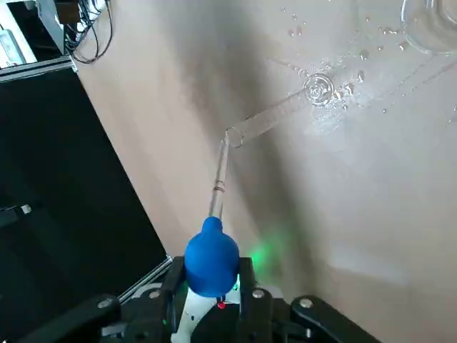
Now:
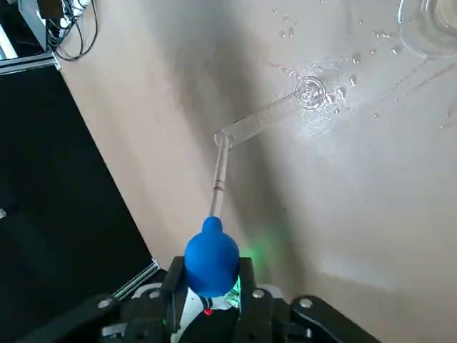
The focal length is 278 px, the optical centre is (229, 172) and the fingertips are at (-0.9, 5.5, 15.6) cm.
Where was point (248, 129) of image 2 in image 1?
[257, 126]
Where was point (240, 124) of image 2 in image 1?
[250, 121]
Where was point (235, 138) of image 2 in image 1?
[245, 135]
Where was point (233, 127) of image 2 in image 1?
[243, 124]
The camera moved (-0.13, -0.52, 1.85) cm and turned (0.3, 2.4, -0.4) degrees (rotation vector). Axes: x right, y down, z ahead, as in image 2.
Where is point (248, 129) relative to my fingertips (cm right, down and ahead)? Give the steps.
Same point in image 1: (257, 126)
Lens distortion: small
Without the rotation = (257, 126) rotated by (-0.3, -2.4, 0.4) degrees = (246, 128)
Shift in x = 246 - 248 = -2 px, too small to triangulate
Depth ~ 37.1 cm
Right of the camera = (x - centre x) * depth / focal length = (248 - 229) * 37.1 / 278 = 2.5 cm
Down from the camera = (y - centre y) * depth / focal length = (129 - 172) * 37.1 / 278 = -5.7 cm
Offset = (right, down, depth) - fingertips = (2.5, -5.7, 37.1) - (-0.9, 5.5, 15.6) = (3.4, -11.2, 21.5) cm
Between the fingers? no
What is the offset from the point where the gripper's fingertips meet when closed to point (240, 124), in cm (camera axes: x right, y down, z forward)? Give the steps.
Same point in image 1: (250, 121)
Lens distortion: small
Without the rotation = (250, 121) rotated by (-0.3, -2.4, 0.4) degrees = (239, 123)
Shift in x = 239 - 240 = -1 px, too small to triangulate
Depth ~ 36.6 cm
Right of the camera = (x - centre x) * depth / focal length = (240 - 229) * 36.6 / 278 = 1.4 cm
Down from the camera = (y - centre y) * depth / focal length = (124 - 172) * 36.6 / 278 = -6.3 cm
Offset = (right, down, depth) - fingertips = (1.4, -6.3, 36.6) - (-0.9, 5.5, 15.6) = (2.3, -11.8, 21.0) cm
Between the fingers? no
